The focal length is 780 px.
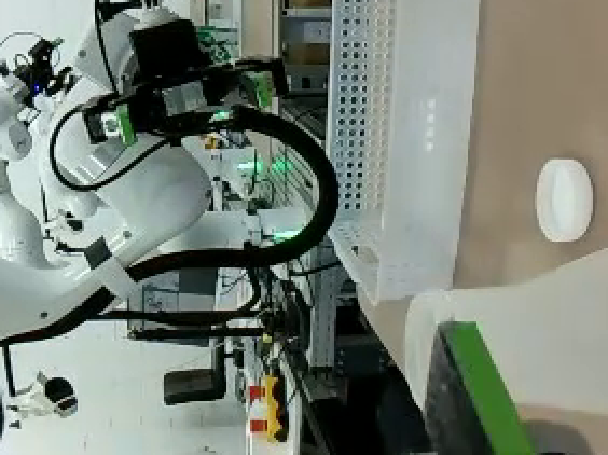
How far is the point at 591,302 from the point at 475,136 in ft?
1.206

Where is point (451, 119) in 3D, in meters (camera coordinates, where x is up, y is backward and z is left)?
(0.088, -0.646, -0.125)

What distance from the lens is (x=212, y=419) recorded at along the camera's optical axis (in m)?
4.388

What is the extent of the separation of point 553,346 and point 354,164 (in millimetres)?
558

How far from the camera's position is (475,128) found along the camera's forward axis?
2.117 feet

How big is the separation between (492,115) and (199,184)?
297 mm

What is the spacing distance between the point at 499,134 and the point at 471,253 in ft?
0.372

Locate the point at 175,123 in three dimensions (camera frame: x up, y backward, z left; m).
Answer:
(0.077, -0.575, 0.095)

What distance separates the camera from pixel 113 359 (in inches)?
178.74

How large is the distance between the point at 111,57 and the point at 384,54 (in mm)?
313

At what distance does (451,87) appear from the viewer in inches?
24.93

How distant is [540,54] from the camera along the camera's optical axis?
1.725 ft

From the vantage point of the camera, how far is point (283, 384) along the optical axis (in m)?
2.118

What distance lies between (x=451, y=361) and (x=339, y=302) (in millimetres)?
1936

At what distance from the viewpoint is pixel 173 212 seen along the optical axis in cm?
74.5

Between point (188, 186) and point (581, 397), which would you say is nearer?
point (581, 397)

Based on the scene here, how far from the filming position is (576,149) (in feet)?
1.606

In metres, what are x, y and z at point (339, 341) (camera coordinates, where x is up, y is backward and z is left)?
(-0.307, -2.087, -0.099)

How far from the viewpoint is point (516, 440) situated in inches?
4.24
